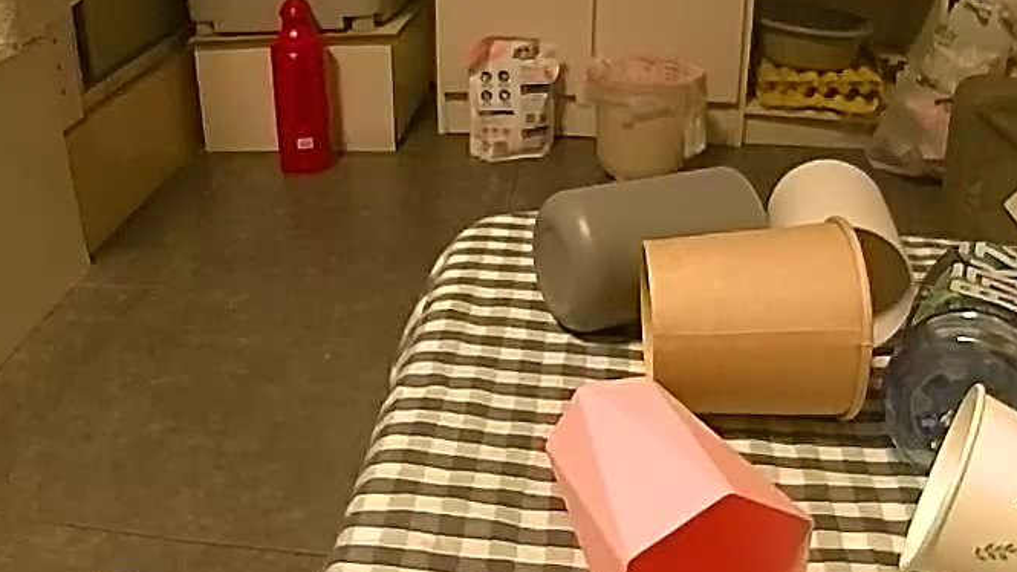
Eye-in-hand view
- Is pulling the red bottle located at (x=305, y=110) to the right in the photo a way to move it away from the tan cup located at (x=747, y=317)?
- No
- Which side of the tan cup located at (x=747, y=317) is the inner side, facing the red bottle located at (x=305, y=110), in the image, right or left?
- Left
